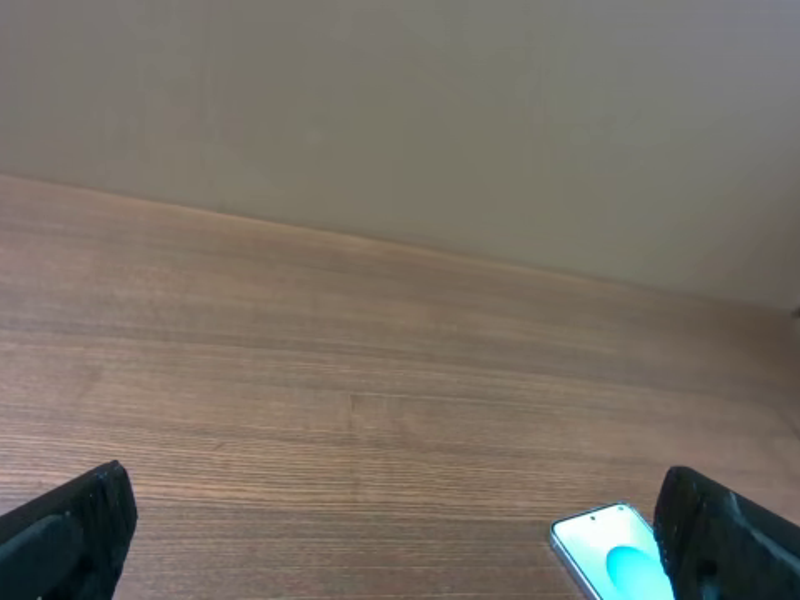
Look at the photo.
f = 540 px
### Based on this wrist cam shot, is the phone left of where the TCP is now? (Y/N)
N.

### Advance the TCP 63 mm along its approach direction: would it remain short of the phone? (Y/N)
Y.

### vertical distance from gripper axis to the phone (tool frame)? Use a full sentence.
The up/down offset of the phone from the tool axis, in the end effector's frame, is 200 mm down.

